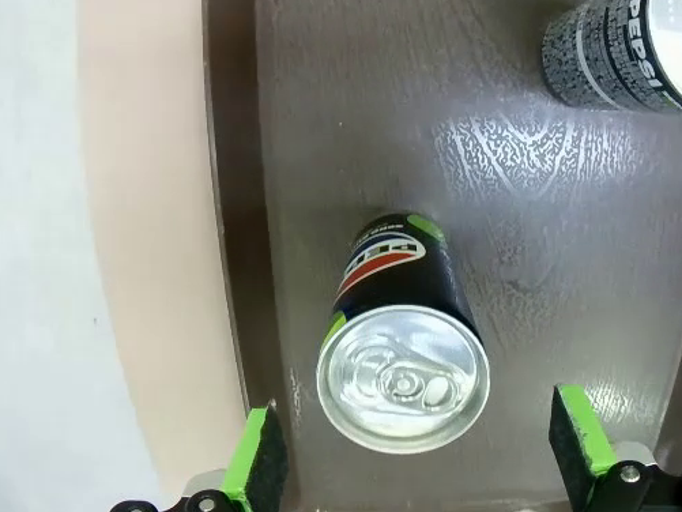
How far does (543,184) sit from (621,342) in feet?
0.361

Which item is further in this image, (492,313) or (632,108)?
(492,313)

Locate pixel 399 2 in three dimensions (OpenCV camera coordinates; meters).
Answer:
(0.026, -0.121, 0.213)

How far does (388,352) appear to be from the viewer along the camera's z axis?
5.50 inches

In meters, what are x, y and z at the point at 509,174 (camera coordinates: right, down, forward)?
(0.083, -0.040, 0.233)

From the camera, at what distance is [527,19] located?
0.685ft

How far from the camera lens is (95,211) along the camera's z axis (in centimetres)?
26.4

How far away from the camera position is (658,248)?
23.7cm

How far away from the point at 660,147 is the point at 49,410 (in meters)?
0.482

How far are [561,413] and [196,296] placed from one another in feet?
0.687

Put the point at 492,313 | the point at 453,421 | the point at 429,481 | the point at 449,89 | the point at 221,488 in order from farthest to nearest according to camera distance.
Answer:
1. the point at 429,481
2. the point at 492,313
3. the point at 449,89
4. the point at 453,421
5. the point at 221,488

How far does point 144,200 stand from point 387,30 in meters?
0.156

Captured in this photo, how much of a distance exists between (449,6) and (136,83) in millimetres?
165

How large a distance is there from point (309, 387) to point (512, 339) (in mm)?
119

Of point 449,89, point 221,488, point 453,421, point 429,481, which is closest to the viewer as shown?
point 221,488

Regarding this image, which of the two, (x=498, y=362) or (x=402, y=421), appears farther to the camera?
(x=498, y=362)

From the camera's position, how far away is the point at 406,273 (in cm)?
15.9

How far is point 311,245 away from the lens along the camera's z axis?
25.4 centimetres

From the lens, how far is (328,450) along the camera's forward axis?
29.5cm

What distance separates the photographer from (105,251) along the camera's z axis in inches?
10.63

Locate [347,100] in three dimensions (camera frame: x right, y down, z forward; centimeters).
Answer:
(0.3, -7.5, 23.0)

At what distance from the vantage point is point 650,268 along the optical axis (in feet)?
0.790

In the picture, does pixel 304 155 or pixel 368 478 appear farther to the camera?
pixel 368 478
